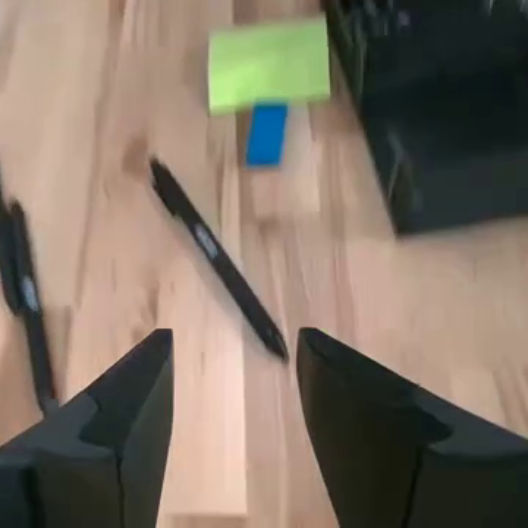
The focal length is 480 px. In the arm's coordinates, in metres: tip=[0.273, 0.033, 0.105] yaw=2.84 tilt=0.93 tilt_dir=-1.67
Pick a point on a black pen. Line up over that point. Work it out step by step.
Black pen: at (169, 191)
Going straight down, the gripper lands at: (290, 443)
Offset right in the picture ≈ -0.054 m
Offset up in the picture ≈ 0.139 m
Picture right, in the arm's axes = (cos(yaw), sin(yaw)) = (cos(2.84), sin(2.84)) = (-0.955, 0.297)
Picture up, in the arm's axes = (-sin(yaw), cos(yaw)) = (-0.297, -0.955)
Move = offset right × picture right + offset up × picture up = -0.054 × (-0.955, 0.297) + 0.139 × (-0.297, -0.955) = (0.010, -0.149) m
Goal = tip + move = (0.273, 0.033) + (0.010, -0.149) = (0.283, -0.116) m
Distance to move = √(0.010² + (-0.149)²) = 0.149 m
Lined up before moving (within 0.02 m)? 0.149 ≥ 0.02, so no
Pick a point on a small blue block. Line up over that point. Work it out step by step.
Small blue block: at (267, 129)
Going straight down, the gripper lands at: (290, 443)
Offset right in the picture ≈ 0.005 m (measured in the arm's xy plane; from this camera angle, the point appears left of the landing spot)
Offset up in the picture ≈ 0.171 m
Picture right, in the arm's axes = (cos(yaw), sin(yaw)) = (cos(2.84), sin(2.84)) = (-0.955, 0.297)
Picture up, in the arm's axes = (-sin(yaw), cos(yaw)) = (-0.297, -0.955)
Move = offset right × picture right + offset up × picture up = 0.005 × (-0.955, 0.297) + 0.171 × (-0.297, -0.955) = (-0.056, -0.162) m
Goal = tip + move = (0.273, 0.033) + (-0.056, -0.162) = (0.217, -0.129) m
Distance to move = √((-0.056)² + (-0.162)²) = 0.171 m
Lined up before moving (within 0.02 m)? 0.171 ≥ 0.02, so no
